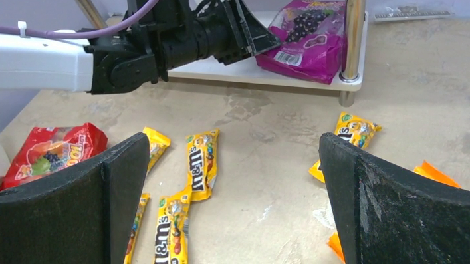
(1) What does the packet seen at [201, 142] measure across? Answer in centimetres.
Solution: About 5.0 centimetres
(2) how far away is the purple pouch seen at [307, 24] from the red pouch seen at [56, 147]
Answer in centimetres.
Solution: About 48.9 centimetres
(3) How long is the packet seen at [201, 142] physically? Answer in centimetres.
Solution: About 11.4 centimetres
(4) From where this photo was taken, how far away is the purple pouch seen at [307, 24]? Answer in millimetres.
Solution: About 482 millimetres
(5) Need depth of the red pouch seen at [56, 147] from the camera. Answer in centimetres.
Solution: About 51.3 centimetres
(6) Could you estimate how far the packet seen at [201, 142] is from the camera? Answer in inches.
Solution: About 19.4 inches
